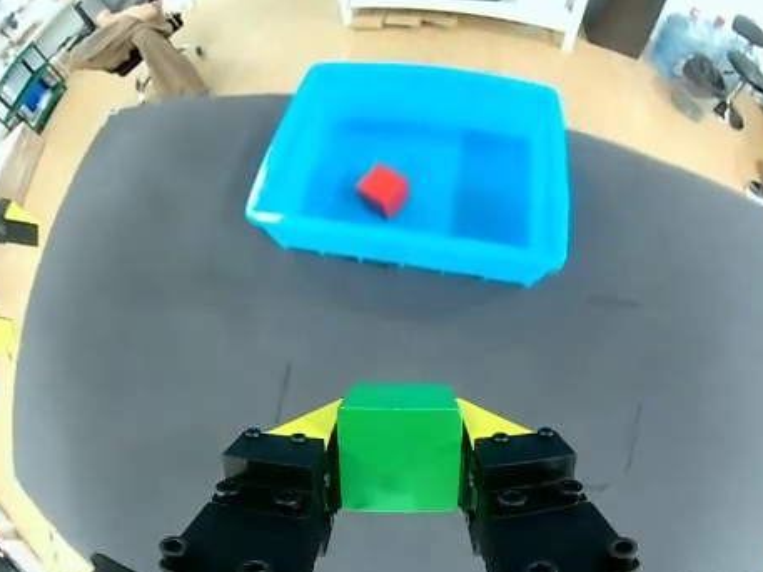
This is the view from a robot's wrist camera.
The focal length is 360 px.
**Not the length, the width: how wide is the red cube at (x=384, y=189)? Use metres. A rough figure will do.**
Roughly 0.04 metres

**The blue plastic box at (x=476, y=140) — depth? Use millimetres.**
Roughly 322 millimetres

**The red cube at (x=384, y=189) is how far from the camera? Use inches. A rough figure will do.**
Roughly 11 inches

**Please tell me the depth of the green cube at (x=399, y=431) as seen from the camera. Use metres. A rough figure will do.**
Roughly 0.09 metres

